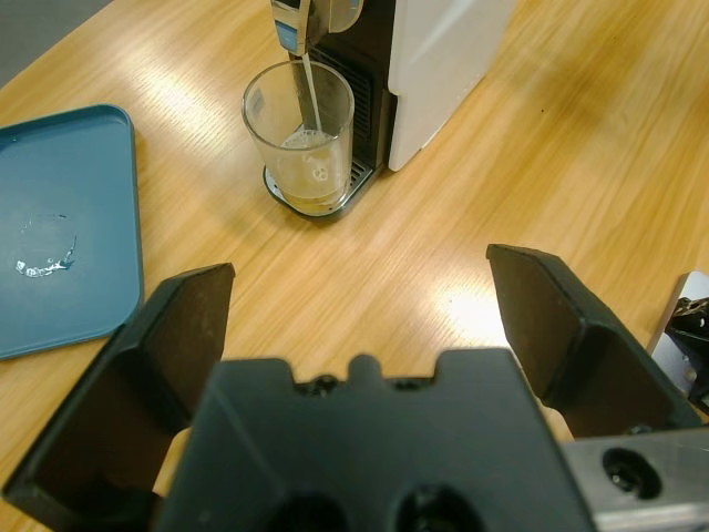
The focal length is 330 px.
**Question:** Tell me the distance between the camera and the point at <322, 340>.
**Answer:** 0.280 m

**Question:** Estimate depth: the point at <679, 354>.
**Answer:** 0.270 m

**Question:** Estimate how far from the lens the point at <430, 64> is.
**Answer:** 0.223 m

**Question:** Camera-to-point at <613, 99> range?
**Answer:** 0.356 m

**Question:** How far does the camera sit from the point at <48, 279>?
**Answer:** 0.289 m

**Question:** Work out whether the point at <264, 222> or the point at <331, 120> is the more distant one.
**Answer:** the point at <264, 222>

**Question:** Measure the straight-line distance from the point at <679, 354> to the point at <48, 279>.
**Answer:** 0.550 m

**Question:** Work out how far the point at <613, 99> is from the point at <264, 222>.
**Answer:** 0.399 m

